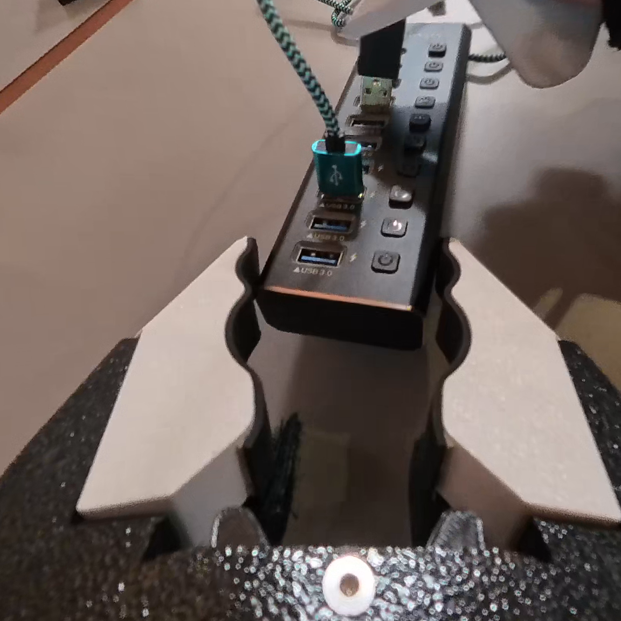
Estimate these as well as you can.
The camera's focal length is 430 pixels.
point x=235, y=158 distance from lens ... 221mm
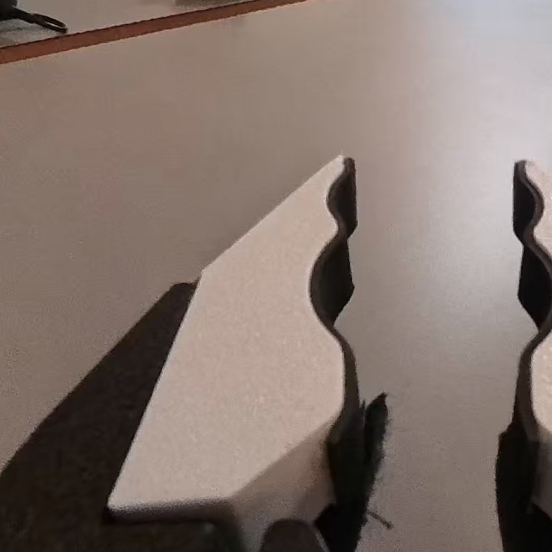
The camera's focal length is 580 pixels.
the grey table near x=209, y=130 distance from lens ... 324mm
